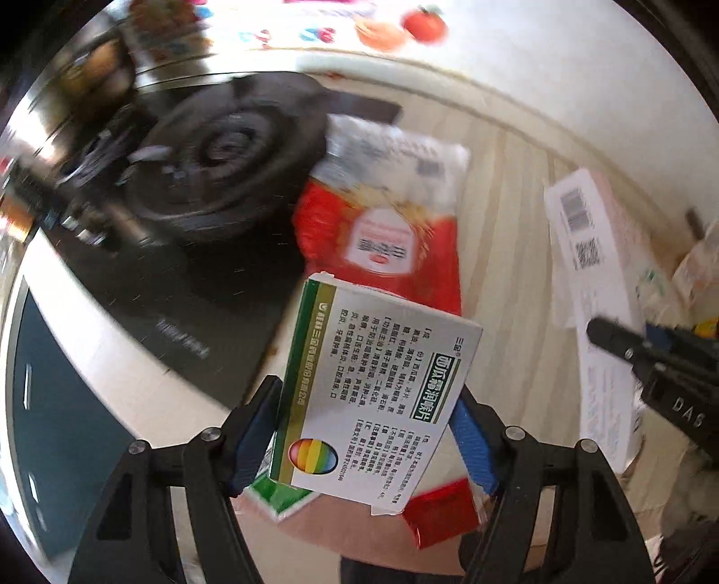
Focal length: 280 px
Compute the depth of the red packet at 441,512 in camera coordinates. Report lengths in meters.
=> I'd estimate 0.177 m.
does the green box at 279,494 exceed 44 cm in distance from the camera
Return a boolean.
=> false
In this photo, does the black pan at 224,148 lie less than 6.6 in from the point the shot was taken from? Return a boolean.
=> false
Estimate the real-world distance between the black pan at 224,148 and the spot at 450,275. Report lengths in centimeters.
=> Around 26.2 cm.
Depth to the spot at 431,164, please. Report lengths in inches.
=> 9.5 in, roughly.
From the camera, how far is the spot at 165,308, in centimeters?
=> The camera is 21.5 cm from the spot at 165,308.
